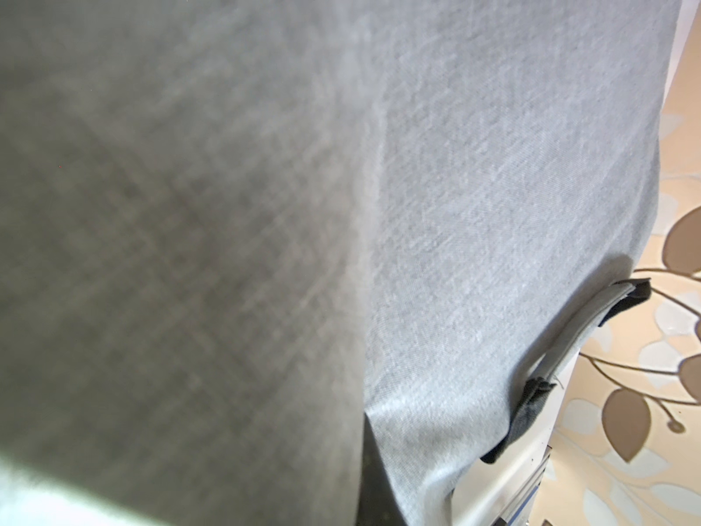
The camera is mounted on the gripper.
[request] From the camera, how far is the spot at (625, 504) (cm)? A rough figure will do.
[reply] 51 centimetres
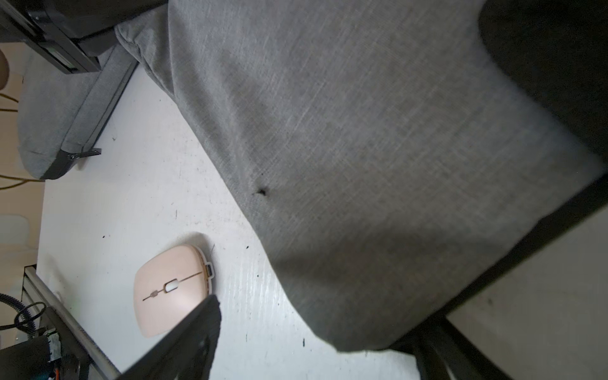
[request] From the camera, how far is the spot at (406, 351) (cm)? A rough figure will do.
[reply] 10 centimetres
